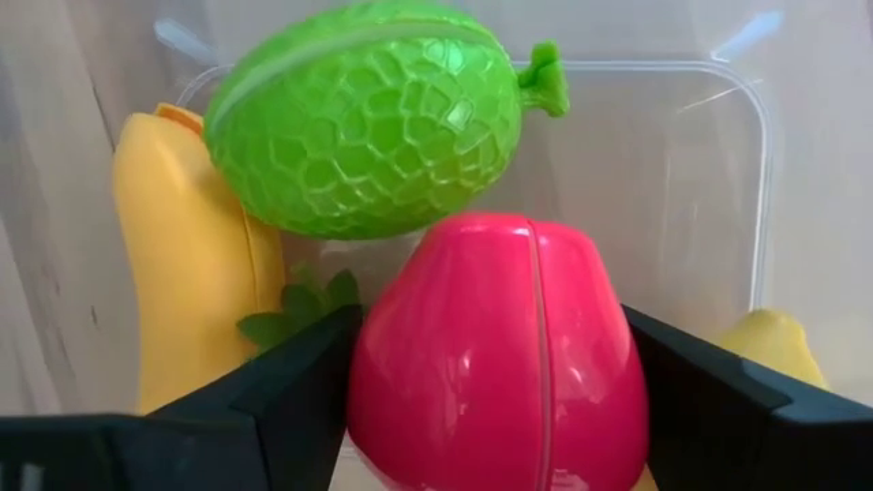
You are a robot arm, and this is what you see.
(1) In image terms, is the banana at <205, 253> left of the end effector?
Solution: Yes.
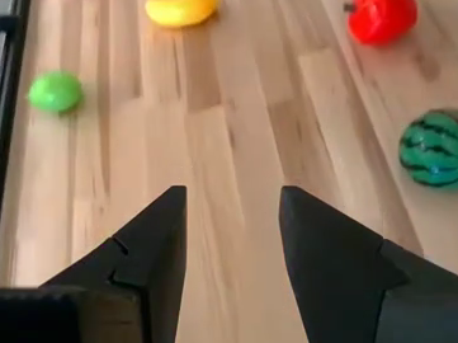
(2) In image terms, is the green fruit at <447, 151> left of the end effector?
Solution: No.
